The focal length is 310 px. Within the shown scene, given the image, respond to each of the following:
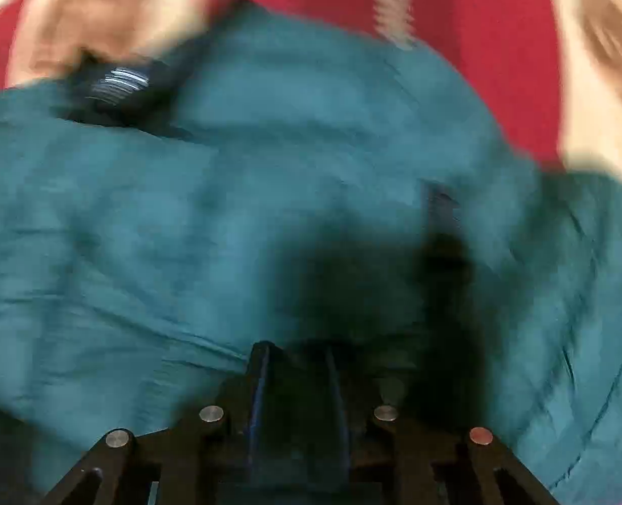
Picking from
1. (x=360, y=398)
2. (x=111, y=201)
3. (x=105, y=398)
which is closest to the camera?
(x=360, y=398)

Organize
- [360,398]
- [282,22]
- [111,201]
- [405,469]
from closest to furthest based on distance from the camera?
1. [405,469]
2. [360,398]
3. [111,201]
4. [282,22]

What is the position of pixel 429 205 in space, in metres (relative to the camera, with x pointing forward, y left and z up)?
(0.143, -0.057, 0.023)

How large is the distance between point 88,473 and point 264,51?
0.199 m

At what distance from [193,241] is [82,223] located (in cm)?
6.5

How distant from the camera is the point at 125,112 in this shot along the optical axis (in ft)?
0.494

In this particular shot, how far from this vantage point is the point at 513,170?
142 mm

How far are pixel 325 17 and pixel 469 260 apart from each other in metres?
0.181

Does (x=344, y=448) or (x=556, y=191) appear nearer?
(x=344, y=448)

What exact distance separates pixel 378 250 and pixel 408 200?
0.030m

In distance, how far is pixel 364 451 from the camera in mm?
64

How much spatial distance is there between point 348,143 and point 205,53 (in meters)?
0.101

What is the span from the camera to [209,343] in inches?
4.92

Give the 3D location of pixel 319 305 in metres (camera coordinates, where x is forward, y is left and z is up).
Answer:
(0.129, -0.004, -0.022)

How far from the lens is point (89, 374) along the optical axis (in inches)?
4.40

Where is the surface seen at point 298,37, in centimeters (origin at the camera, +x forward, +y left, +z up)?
(15.0, 0.5, 12.6)

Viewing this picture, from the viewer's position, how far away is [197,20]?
0.574ft

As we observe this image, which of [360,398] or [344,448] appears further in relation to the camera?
[360,398]

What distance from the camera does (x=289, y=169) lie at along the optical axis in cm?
14.5

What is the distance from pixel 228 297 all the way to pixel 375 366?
0.068 meters

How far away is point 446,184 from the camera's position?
14.5 cm

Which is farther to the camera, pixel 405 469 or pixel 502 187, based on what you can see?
pixel 502 187

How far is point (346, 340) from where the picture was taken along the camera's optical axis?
12.4cm
